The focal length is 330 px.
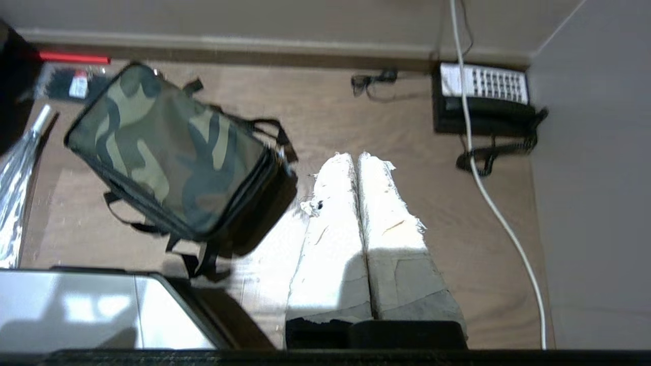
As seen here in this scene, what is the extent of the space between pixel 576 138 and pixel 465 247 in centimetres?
28.4

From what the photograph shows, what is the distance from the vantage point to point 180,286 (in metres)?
0.43

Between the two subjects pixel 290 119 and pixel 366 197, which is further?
pixel 290 119

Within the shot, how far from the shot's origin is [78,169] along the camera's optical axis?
718 millimetres

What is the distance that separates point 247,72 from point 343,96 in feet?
0.78

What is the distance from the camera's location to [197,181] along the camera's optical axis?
525mm

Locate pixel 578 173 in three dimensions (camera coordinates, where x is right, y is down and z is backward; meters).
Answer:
(0.448, -0.022, -0.575)

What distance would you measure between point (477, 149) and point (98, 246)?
0.81 m

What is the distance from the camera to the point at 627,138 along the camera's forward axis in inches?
18.94

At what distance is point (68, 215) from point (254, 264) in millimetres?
413

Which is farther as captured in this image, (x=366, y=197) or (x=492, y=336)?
(x=492, y=336)

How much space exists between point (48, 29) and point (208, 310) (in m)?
0.75

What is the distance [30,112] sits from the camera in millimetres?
757

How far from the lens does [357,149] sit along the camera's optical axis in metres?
0.74

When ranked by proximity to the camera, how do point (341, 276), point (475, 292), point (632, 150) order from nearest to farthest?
point (341, 276), point (632, 150), point (475, 292)

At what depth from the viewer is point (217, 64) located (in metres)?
0.79

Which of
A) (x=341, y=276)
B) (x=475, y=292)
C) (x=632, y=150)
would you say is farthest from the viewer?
(x=475, y=292)

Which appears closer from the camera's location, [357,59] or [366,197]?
[366,197]

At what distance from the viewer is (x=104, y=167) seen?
0.53 metres

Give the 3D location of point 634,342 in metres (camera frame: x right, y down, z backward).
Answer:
(0.431, 0.217, -0.453)

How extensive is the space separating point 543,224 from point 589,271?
0.468ft

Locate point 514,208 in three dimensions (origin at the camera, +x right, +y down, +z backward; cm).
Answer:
(39.8, 4.8, -68.8)

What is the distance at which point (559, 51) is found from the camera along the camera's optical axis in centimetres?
64.5
